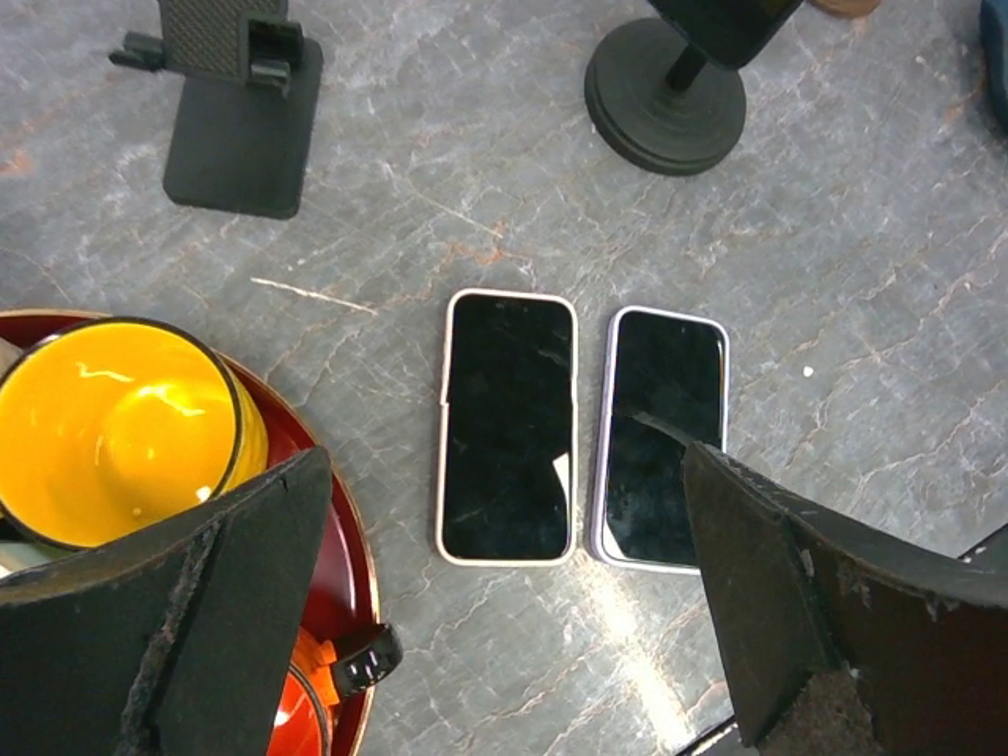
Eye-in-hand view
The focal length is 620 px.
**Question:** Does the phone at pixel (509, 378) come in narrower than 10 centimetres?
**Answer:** Yes.

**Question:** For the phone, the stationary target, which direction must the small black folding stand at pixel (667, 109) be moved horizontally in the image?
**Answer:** Left.

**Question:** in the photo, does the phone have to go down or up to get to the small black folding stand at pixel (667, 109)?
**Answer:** Up.

